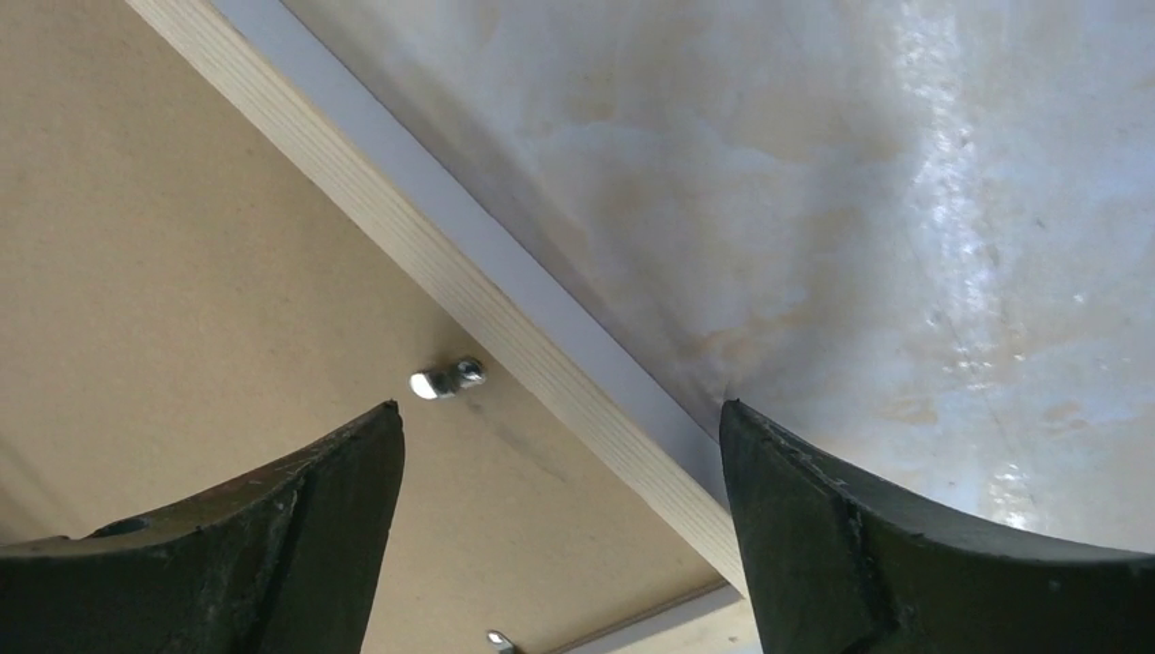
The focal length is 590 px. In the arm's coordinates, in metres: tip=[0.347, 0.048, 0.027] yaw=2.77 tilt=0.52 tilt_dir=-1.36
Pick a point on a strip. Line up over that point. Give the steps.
Strip: at (450, 259)
Spot straight below the gripper: (575, 389)
Gap right in the image ≈ -0.024 m
Gap up in the image ≈ 0.040 m
Image right, in the arm's axes = (cos(yaw), sin(yaw)) = (cos(2.77), sin(2.77)) = (-0.932, 0.363)
Image up, in the arm's axes = (-sin(yaw), cos(yaw)) = (-0.363, -0.932)
Move = gap right × image right + gap up × image up = -0.024 × (-0.932, 0.363) + 0.040 × (-0.363, -0.932) = (0.008, -0.046) m
Target = tip + move = (0.347, 0.048) + (0.008, -0.046) = (0.355, 0.002) m
Distance to move = √(0.008² + (-0.046)²) = 0.047 m
Lined up to begin with (within 0.02 m)? 0.047 ≥ 0.02, so no
